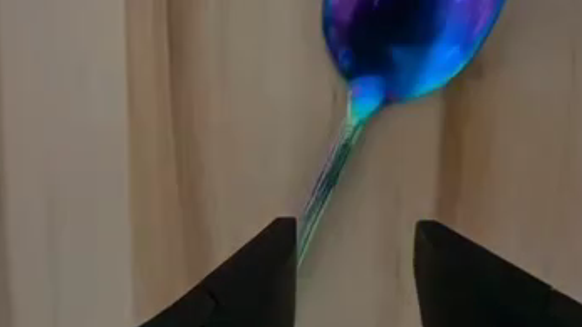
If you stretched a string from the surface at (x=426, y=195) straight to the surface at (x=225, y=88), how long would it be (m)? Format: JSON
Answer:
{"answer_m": 0.066}
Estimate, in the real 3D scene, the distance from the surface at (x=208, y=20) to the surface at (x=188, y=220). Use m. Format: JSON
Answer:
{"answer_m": 0.060}
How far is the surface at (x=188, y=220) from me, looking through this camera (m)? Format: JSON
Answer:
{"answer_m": 0.168}
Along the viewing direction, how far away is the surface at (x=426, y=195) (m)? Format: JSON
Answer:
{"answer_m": 0.155}
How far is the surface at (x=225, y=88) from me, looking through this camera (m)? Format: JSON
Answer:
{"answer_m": 0.160}
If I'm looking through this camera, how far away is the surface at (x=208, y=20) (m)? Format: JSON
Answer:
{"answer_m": 0.157}
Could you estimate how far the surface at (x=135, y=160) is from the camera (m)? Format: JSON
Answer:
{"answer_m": 0.167}
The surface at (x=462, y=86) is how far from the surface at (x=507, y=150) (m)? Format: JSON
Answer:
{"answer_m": 0.022}
